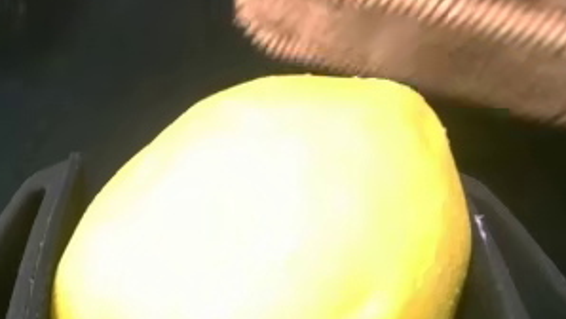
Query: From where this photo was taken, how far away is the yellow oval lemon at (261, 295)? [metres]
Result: About 0.078 metres.
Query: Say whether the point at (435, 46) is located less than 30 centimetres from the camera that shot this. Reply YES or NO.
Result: YES.
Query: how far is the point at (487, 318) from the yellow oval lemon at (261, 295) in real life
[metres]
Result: About 0.038 metres.
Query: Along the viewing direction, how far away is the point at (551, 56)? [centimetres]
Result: About 18.3 centimetres.
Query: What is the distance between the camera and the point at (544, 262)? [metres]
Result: About 0.102 metres.
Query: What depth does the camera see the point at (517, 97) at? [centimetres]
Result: About 22.4 centimetres.
